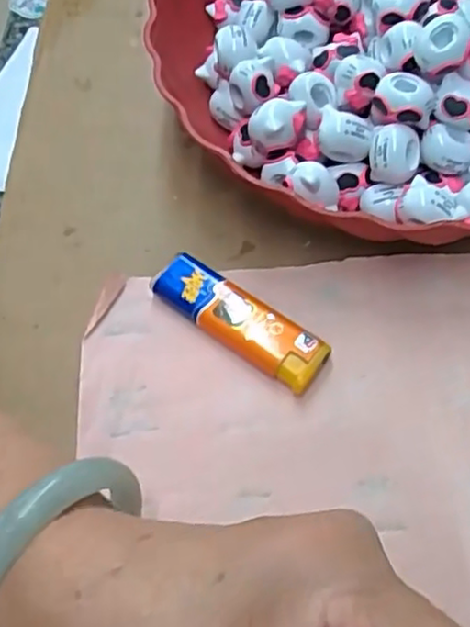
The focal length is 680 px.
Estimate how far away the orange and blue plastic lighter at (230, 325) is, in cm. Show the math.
Edges: (163, 269), (318, 374)
Physical size ≈ 7.7 cm
Apparent size = √((318 − 163)² + (374 − 269)²) = 187 px
Distance from the camera = focal length × physical size / apparent size = 680 × 7.7 / 187 = 28.0 cm
